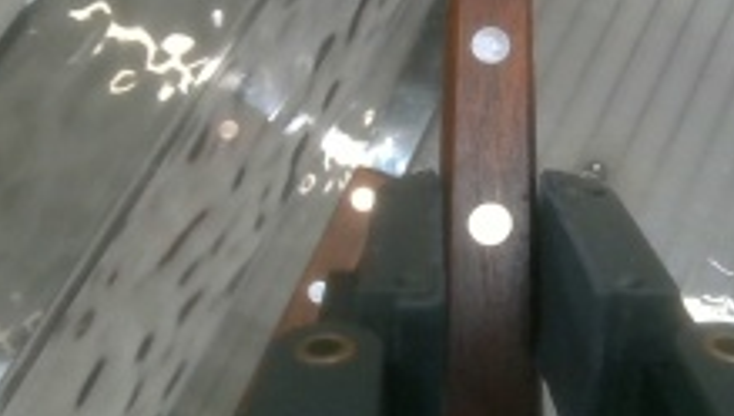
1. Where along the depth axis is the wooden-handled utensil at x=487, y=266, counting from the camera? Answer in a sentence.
The wooden-handled utensil at x=487, y=266 sits about 8.6 centimetres away.
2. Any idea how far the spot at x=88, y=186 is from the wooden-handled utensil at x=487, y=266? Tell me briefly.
About 14.3 centimetres.
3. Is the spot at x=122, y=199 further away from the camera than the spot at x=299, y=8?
No
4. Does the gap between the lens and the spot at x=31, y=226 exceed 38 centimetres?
No
